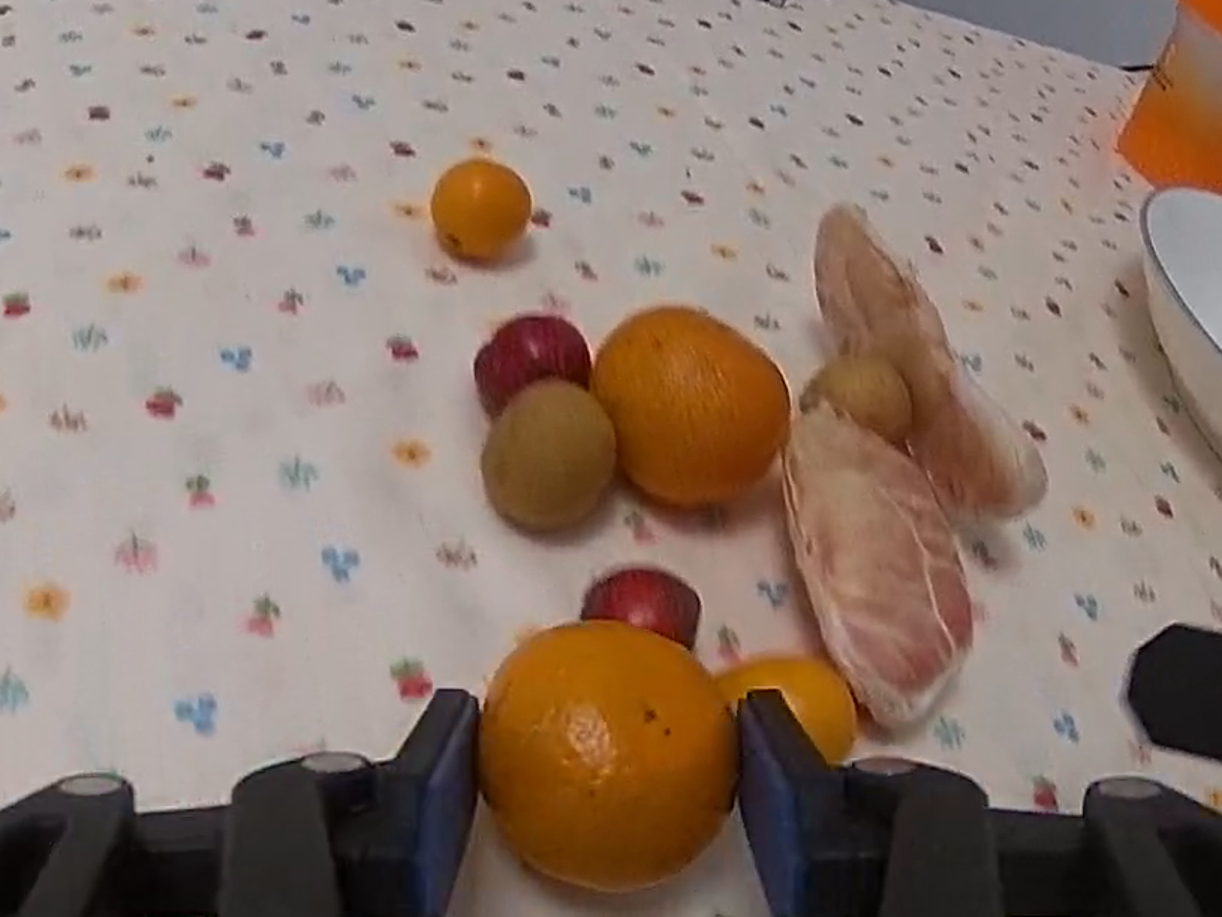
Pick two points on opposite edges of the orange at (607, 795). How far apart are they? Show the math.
Real size ≈ 3.7 cm
Edges: (607, 622), (607, 890)
Size in pixels = 890 − 622 = 268 px
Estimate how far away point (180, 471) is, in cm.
20.8
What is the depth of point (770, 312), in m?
0.307
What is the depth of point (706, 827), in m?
0.142
